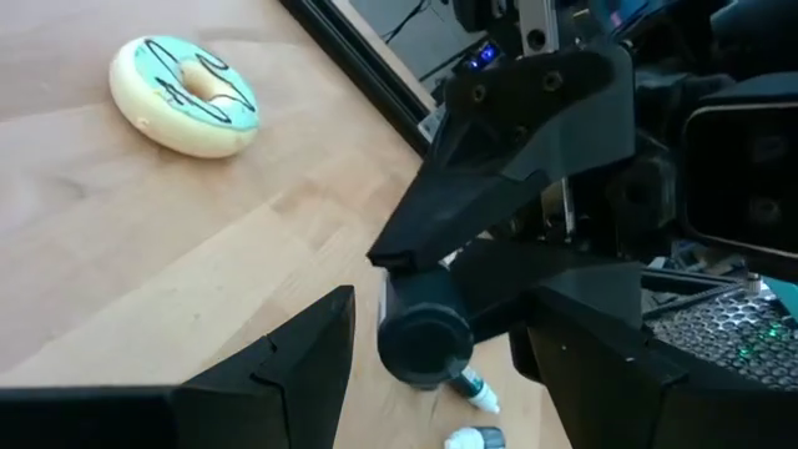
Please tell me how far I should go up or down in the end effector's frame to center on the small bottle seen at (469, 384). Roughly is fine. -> Down: 6 inches.
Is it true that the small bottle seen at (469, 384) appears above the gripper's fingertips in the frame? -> No.
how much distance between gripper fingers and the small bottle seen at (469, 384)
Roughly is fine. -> About 8 inches.
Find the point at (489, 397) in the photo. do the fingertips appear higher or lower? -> Higher.
